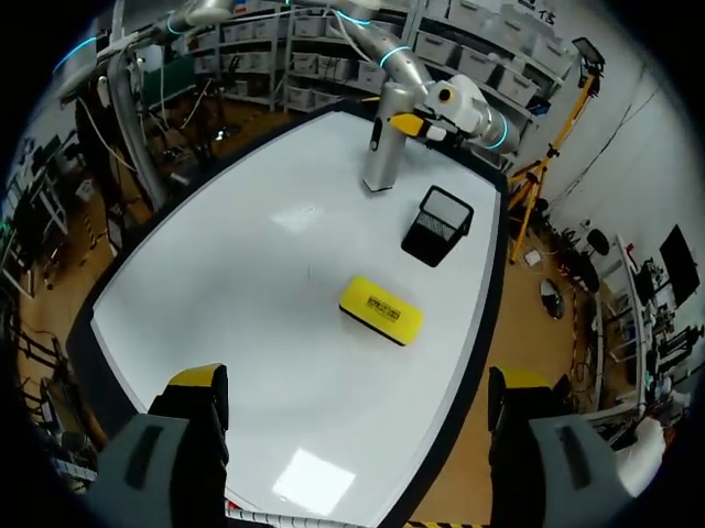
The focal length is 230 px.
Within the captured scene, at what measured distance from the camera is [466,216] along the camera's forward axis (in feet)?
1.094

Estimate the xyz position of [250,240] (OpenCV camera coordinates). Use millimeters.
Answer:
(-173, -47, 344)

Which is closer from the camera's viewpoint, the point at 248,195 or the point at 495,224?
the point at 248,195

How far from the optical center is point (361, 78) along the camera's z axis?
1509mm

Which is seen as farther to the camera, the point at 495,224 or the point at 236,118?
the point at 236,118

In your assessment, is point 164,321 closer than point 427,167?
Yes

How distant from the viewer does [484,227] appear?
1.521 feet

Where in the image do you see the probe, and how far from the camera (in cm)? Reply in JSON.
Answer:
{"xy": [384, 154], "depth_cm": 32.0}

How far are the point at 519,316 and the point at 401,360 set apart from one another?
4.856 feet

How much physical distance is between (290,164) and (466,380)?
1.727 feet

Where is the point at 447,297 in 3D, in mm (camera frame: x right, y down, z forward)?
(144, 46, 354)

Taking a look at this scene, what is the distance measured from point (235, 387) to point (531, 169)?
2.296 m

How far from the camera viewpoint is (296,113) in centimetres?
213.5

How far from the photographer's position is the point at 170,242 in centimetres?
31.3

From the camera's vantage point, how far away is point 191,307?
27.1cm

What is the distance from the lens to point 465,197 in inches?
19.93

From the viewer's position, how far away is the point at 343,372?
10.73 inches

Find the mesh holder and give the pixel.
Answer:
(437,226)

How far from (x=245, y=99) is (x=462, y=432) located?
3.762 meters

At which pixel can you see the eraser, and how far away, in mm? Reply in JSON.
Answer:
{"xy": [382, 309], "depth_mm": 299}
